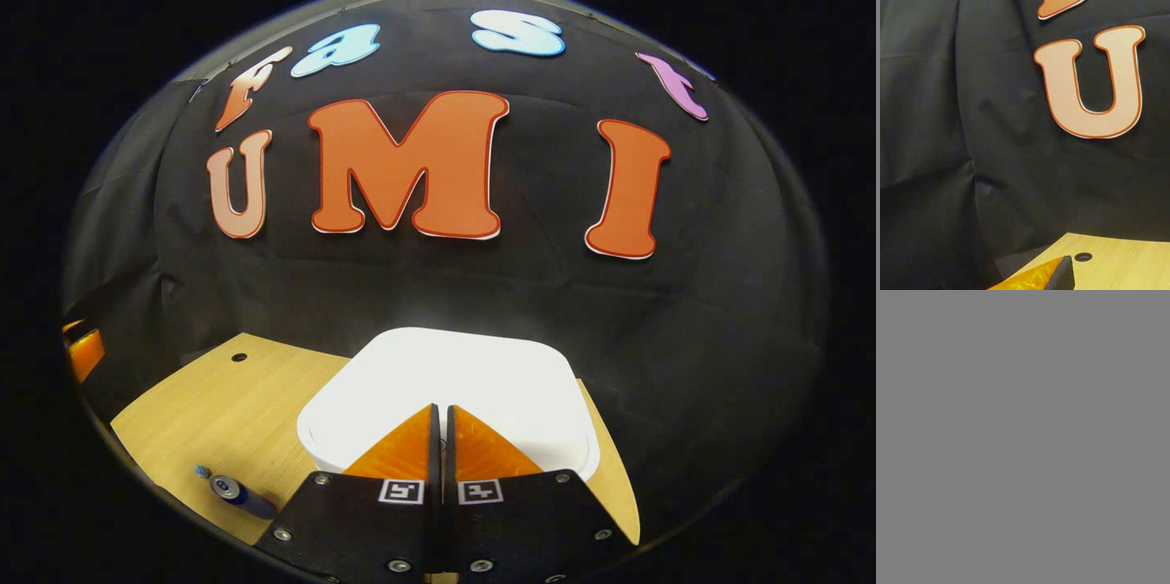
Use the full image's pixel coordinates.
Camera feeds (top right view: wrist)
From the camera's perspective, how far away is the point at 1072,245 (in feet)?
2.148

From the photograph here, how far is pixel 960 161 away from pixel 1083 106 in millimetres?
389

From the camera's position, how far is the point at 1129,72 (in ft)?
1.670

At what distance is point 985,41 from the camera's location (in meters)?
0.713

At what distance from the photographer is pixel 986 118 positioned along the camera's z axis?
0.724m

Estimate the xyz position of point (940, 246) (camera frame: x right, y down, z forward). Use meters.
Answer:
(-0.274, 0.310, 0.643)

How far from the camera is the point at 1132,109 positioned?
525 millimetres

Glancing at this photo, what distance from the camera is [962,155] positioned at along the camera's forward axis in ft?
2.380

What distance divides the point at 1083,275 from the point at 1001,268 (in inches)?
12.40

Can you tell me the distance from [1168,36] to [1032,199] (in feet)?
2.043

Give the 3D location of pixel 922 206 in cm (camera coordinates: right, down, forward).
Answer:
(-29.8, 17.5, 63.2)

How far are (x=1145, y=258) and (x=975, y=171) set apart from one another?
54.1 centimetres

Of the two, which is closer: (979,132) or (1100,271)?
(1100,271)

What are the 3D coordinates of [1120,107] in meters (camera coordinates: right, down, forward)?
(0.218, -0.100, 0.544)

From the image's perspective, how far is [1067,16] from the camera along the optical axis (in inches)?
23.06

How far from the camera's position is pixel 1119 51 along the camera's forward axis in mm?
510

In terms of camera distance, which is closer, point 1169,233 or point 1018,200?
point 1169,233

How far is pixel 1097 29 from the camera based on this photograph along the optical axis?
1.765ft

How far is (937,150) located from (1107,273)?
0.560 metres

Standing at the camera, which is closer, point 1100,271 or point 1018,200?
point 1100,271

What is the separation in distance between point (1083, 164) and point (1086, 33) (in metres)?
0.386
